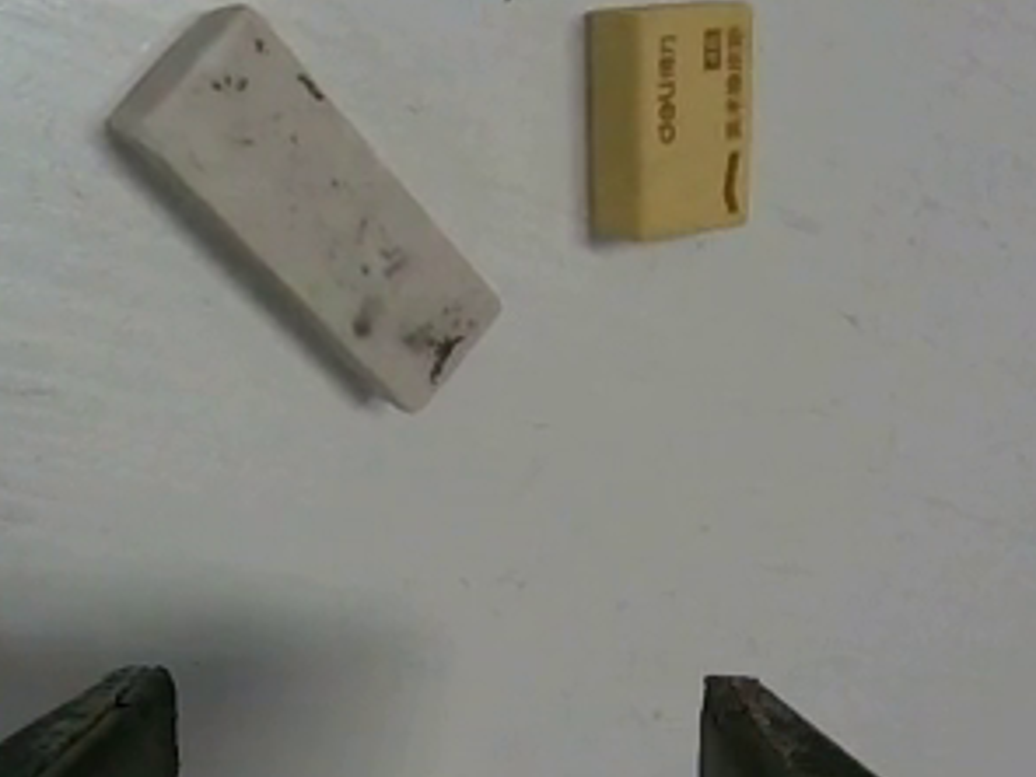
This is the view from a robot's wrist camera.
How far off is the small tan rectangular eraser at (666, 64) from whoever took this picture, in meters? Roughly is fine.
0.19 meters

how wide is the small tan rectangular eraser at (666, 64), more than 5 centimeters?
No

